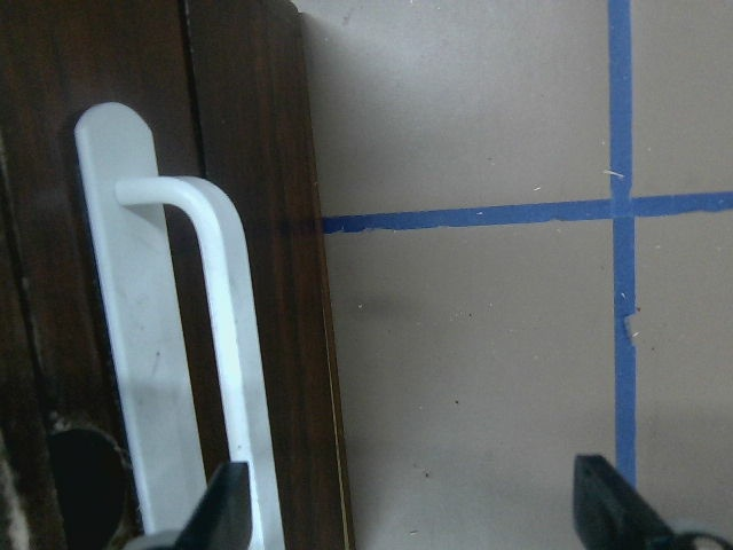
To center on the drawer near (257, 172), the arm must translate left.
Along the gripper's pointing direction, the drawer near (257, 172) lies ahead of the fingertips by 81 mm.
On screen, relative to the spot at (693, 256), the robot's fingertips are lower.
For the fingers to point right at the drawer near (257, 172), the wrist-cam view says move up.
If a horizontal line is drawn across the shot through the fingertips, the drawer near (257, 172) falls above it.
